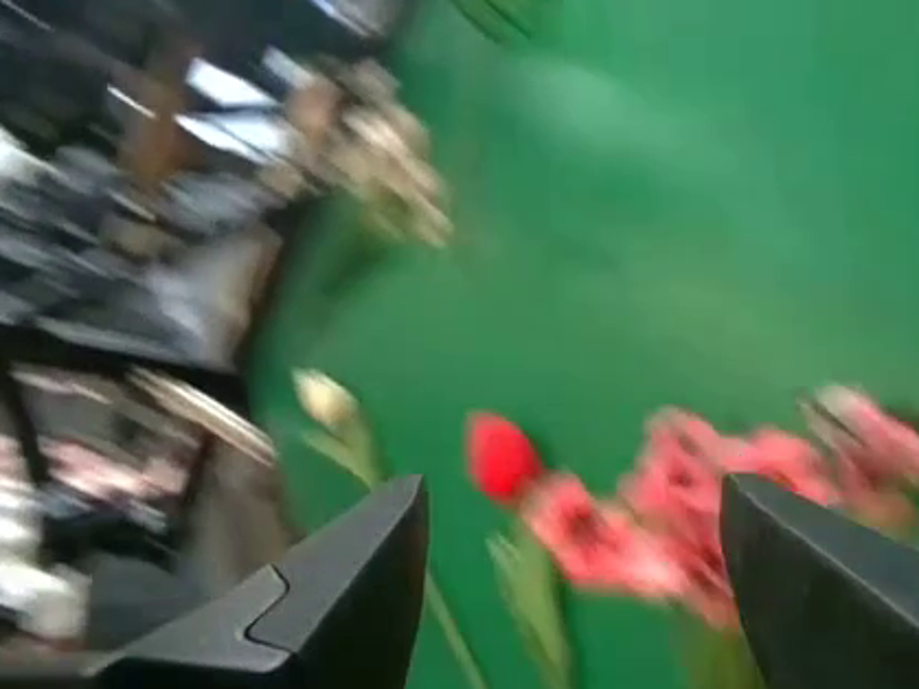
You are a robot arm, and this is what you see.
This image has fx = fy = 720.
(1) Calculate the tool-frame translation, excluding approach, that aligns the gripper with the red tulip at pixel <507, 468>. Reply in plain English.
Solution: In the gripper's frame, pointing the fingers straight at the red tulip at pixel <507, 468> calls for a shift of 2.1 cm to the left and 11.2 cm down.
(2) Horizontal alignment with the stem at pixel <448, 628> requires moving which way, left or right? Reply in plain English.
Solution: In this image, the stem at pixel <448, 628> sits on the gripper's left.
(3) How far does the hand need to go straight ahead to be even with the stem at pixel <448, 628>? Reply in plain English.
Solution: Along where the gripper points, the separation between its tips and the stem at pixel <448, 628> is 22.9 cm.
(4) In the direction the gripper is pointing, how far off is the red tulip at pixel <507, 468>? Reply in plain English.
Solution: Only counting the approach direction, the red tulip at pixel <507, 468> is forward of the fingertip plane by 23.4 cm.
